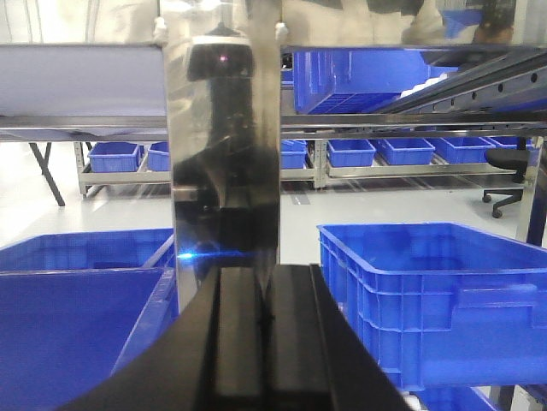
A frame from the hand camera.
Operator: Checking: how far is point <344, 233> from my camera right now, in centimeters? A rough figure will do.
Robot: 92 centimeters
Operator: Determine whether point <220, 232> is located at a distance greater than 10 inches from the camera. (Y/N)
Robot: N
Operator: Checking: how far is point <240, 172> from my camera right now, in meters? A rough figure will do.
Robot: 0.16 meters
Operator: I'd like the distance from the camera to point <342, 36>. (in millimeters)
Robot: 177 millimeters
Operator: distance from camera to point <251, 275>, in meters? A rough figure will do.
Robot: 0.11 meters
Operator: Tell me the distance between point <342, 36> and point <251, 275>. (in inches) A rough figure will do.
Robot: 5 inches
